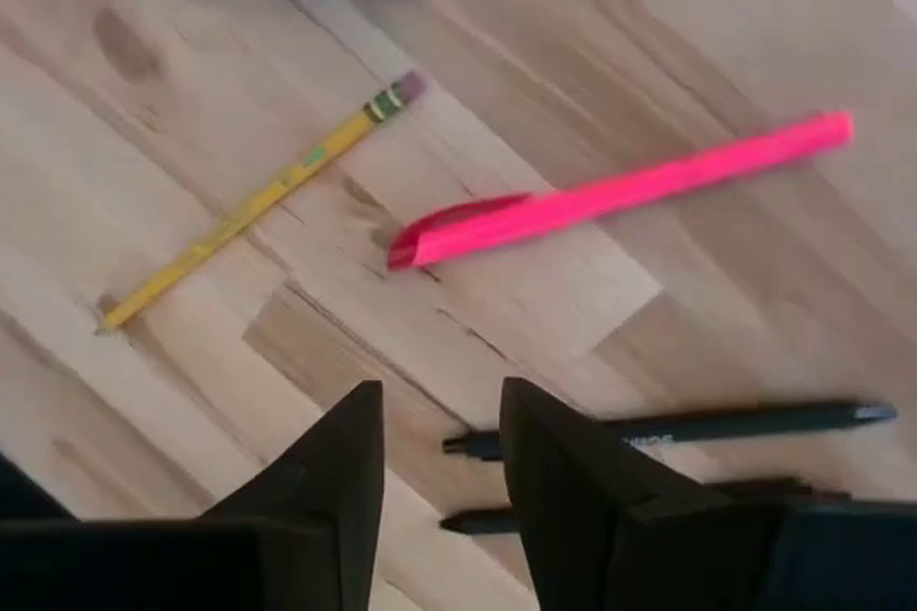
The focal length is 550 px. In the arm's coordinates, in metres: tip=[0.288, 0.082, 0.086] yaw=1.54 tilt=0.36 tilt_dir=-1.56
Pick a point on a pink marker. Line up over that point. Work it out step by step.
Pink marker: at (476, 226)
Going straight down, the gripper lands at: (514, 267)
Offset right in the image: about -0.012 m
Offset up in the image: about 0.015 m
Image right, in the arm's axes = (cos(yaw), sin(yaw)) = (cos(1.54), sin(1.54)) = (0.031, 1.000)
Image up, in the arm's axes = (-sin(yaw), cos(yaw)) = (-1.000, 0.031)
Move = offset right * image right + offset up * image up = -0.012 * (0.031, 1.000) + 0.015 * (-1.000, 0.031) = (-0.015, -0.012) m
New position = tip + move = (0.288, 0.082) + (-0.015, -0.012) = (0.273, 0.070) m
Length of the move = sqrt((-0.015)^2 + (-0.012)^2) = 0.019 m
Already lined up (within 0.02 m)? 0.019 < 0.02, so yes
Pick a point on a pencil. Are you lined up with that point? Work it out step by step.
Pencil: at (394, 99)
Going straight down, the gripper lands at: (514, 267)
Offset right in the image: about -0.044 m
Offset up in the image: about 0.055 m
Image right, in the arm's axes = (cos(yaw), sin(yaw)) = (cos(1.54), sin(1.54)) = (0.031, 1.000)
Image up, in the arm's axes = (-sin(yaw), cos(yaw)) = (-1.000, 0.031)
Move = offset right * image right + offset up * image up = -0.044 * (0.031, 1.000) + 0.055 * (-1.000, 0.031) = (-0.056, -0.042) m
New position = tip + move = (0.288, 0.082) + (-0.056, -0.042) = (0.232, 0.040) m
Length of the move = sqrt((-0.056)^2 + (-0.042)^2) = 0.070 m
Lined up (within 0.02 m)? 0.070 >= 0.02, so no
